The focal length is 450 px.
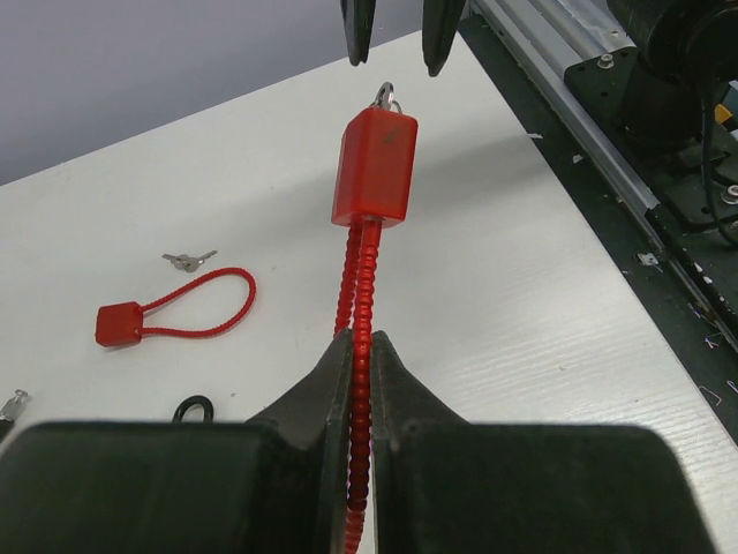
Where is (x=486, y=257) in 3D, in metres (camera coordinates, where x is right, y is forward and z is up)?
(0.087, 0.343, 0.019)

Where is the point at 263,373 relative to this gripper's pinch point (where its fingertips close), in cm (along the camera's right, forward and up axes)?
(-7.7, 18.6, -4.9)

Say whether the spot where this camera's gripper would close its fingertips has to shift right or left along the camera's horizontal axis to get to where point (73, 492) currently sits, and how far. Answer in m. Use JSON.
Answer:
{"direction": "left", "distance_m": 0.017}

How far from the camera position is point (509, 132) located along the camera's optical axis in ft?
1.325

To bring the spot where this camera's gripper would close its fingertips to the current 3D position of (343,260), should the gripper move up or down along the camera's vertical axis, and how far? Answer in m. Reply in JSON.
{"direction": "up", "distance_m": 0.038}

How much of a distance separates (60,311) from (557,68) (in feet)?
1.736

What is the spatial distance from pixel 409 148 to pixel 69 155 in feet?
2.114

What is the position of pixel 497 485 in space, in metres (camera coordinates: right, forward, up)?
(0.009, 0.031, -0.014)

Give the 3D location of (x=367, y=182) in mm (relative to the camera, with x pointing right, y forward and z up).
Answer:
(-1, 125, 28)

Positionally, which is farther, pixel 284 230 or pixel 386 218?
pixel 284 230

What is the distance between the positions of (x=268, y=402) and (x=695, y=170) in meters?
0.357

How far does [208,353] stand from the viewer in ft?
1.166

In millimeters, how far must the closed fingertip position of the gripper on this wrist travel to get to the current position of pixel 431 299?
192

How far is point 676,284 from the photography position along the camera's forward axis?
317 millimetres

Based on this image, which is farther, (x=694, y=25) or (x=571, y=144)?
(x=571, y=144)

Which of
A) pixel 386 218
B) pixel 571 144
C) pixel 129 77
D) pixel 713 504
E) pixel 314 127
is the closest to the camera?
pixel 386 218

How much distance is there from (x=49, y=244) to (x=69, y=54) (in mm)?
221

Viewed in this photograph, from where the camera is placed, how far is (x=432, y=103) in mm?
446

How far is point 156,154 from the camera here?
1.671 feet

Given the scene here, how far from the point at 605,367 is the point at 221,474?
30.0 cm

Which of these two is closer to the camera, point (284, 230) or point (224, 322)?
point (224, 322)

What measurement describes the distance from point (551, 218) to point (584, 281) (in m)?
0.059

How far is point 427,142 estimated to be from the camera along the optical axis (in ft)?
1.377

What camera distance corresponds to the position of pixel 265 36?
541 millimetres

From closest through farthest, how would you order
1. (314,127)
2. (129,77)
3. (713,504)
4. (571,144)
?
(713,504), (571,144), (314,127), (129,77)

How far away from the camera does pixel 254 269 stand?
0.389 m

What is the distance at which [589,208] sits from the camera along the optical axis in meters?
0.364
